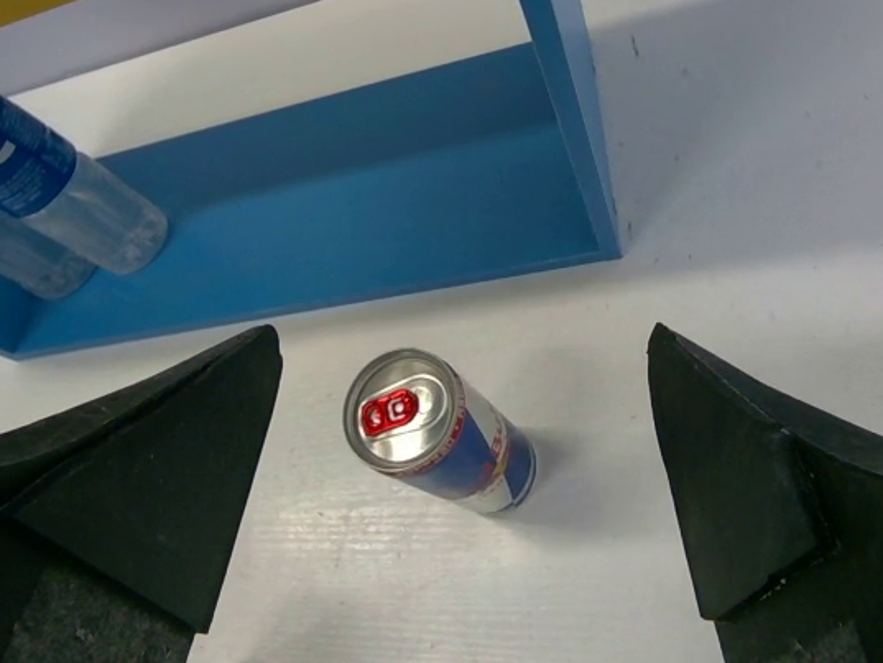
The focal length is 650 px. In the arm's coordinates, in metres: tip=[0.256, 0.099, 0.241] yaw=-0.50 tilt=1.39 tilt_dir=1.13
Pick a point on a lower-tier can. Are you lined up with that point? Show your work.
Lower-tier can: at (421, 425)
Where the gripper would land if it went straight down: (623, 503)
Error right in the image ≈ -0.057 m
Error up in the image ≈ 0.012 m
Image right, in the arm's axes = (cos(yaw), sin(yaw)) = (cos(-0.50), sin(-0.50)) = (0.878, -0.479)
Image up, in the arm's axes = (-sin(yaw), cos(yaw)) = (0.479, 0.878)
Move = error right × image right + error up × image up = -0.057 × (0.878, -0.479) + 0.012 × (0.479, 0.878) = (-0.044, 0.038) m
Target = tip + move = (0.256, 0.099) + (-0.044, 0.038) = (0.212, 0.137) m
Distance to move = √((-0.044)² + 0.038²) = 0.058 m
Lined up (within 0.02 m)? 0.058 ≥ 0.02, so no
